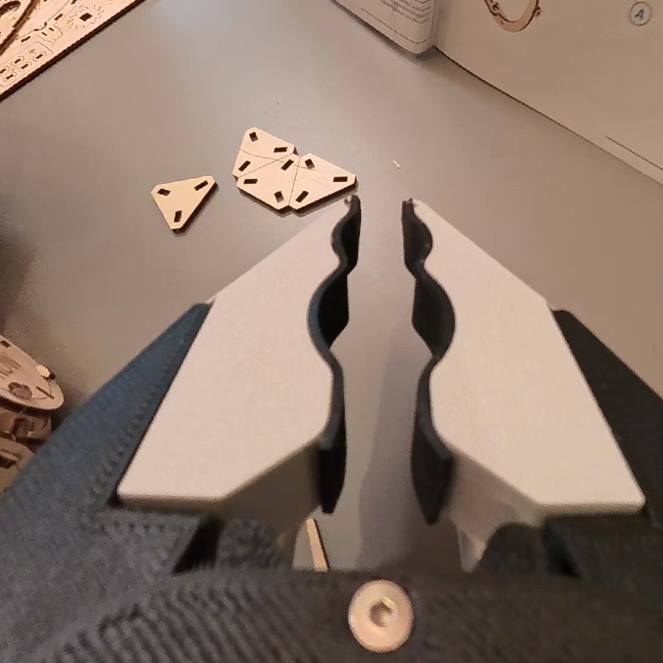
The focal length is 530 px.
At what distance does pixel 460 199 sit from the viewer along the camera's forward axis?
19.7cm

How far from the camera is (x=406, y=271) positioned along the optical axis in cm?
19.2

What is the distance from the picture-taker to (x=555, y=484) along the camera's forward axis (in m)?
0.067

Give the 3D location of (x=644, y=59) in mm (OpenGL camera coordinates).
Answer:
(110, 95, -160)

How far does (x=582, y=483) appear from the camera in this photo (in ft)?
0.218

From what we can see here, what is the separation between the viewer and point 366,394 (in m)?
0.178

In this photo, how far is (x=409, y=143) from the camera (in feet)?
0.705

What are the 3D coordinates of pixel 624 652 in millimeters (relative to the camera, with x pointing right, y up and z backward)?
(27, -28, -50)

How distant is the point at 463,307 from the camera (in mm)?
93

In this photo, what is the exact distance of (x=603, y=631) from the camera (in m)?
0.051

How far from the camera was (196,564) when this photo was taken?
0.218 feet
